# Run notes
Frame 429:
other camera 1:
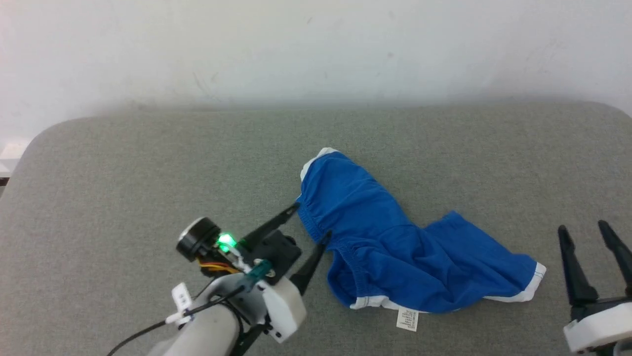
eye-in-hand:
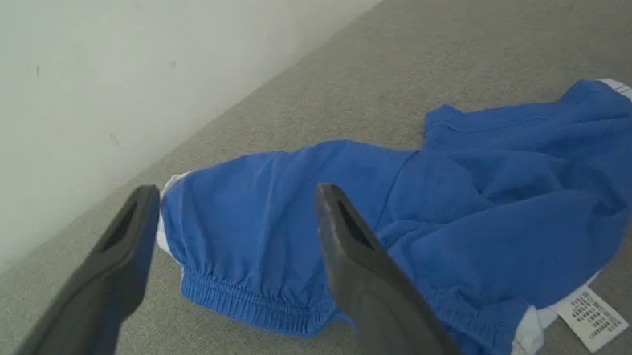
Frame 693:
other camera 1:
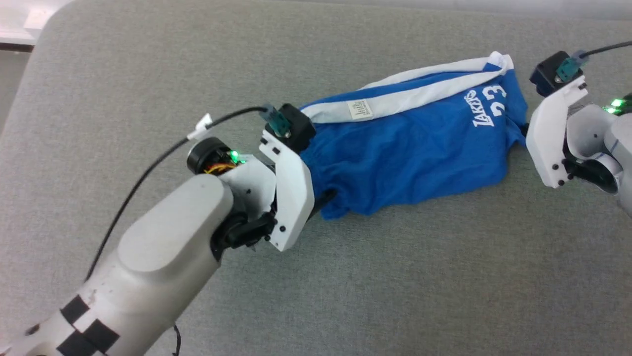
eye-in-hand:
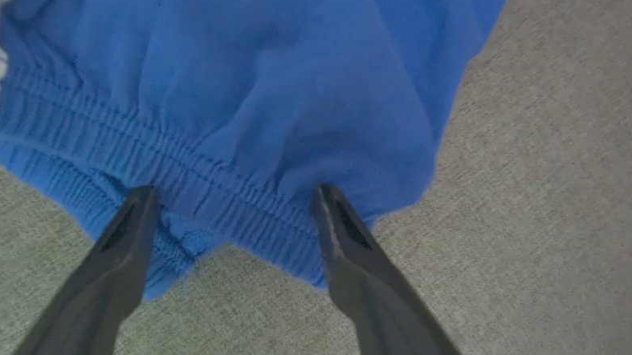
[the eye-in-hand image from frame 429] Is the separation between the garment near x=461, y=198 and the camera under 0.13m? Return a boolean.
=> false
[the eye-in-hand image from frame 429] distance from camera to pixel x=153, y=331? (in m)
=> 0.258m
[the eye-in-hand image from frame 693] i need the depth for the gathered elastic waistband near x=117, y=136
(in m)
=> 0.105m
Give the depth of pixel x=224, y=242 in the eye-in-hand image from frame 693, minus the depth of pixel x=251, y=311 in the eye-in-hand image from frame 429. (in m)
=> -0.100m
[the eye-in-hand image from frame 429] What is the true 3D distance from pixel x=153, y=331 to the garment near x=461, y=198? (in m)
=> 0.208m
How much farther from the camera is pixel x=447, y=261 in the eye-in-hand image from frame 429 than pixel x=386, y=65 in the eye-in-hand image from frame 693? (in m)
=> 0.062m
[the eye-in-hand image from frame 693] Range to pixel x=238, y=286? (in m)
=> 0.144m
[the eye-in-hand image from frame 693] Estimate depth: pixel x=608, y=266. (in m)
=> 0.206m
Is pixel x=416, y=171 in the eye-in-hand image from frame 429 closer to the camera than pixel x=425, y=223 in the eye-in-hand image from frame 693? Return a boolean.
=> false
